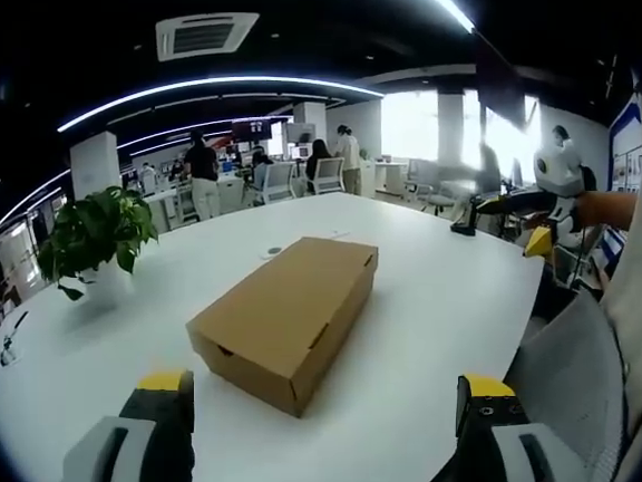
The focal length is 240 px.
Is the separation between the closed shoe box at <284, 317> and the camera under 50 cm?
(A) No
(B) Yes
B
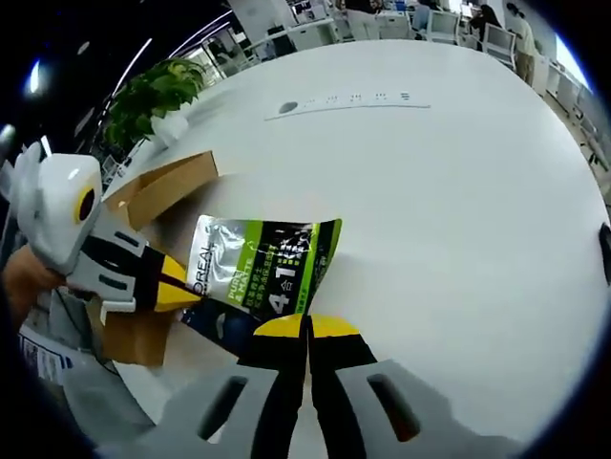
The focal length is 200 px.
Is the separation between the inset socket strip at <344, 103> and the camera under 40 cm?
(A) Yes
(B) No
A
